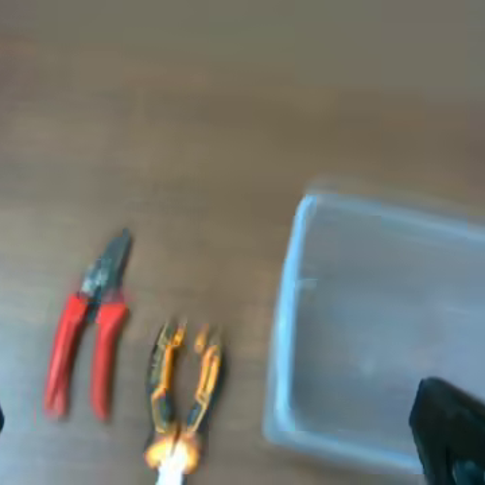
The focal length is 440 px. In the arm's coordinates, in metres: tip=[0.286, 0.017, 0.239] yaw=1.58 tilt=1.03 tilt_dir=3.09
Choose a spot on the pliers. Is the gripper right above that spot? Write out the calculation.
Pliers: pixel (96, 302)
Where the gripper would land: (168, 483)
Gap right in the image ≈ -0.069 m
Gap up in the image ≈ 0.134 m
Image right, in the arm's axes = (cos(yaw), sin(yaw)) = (cos(1.58), sin(1.58)) = (-0.009, 1.000)
Image up, in the arm's axes = (-sin(yaw), cos(yaw)) = (-1.000, -0.009)
Move = gap right · image right + gap up · image up = -0.069 · (-0.009, 1.000) + 0.134 · (-1.000, -0.009) = (-0.133, -0.070) m
Target = tip + move = (0.286, 0.017) + (-0.133, -0.070) = (0.153, -0.053) m
Distance to move = √((-0.133)² + (-0.070)²) = 0.150 m
Lined up (within 0.02 m)? 0.150 ≥ 0.02, so no
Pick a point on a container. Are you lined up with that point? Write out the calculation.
Container: pixel (422, 295)
Where the gripper would land: (168, 483)
Gap right in the image ≈ 0.229 m
Gap up in the image ≈ 0.160 m
Image right, in the arm's axes = (cos(yaw), sin(yaw)) = (cos(1.58), sin(1.58)) = (-0.009, 1.000)
Image up, in the arm's axes = (-sin(yaw), cos(yaw)) = (-1.000, -0.009)
Move = gap right · image right + gap up · image up = 0.229 · (-0.009, 1.000) + 0.160 · (-1.000, -0.009) = (-0.162, 0.228) m
Target = tip + move = (0.286, 0.017) + (-0.162, 0.228) = (0.124, 0.245) m
Distance to move = √((-0.162)² + 0.228²) = 0.280 m
Lined up (within 0.02 m)? 0.280 ≥ 0.02, so no
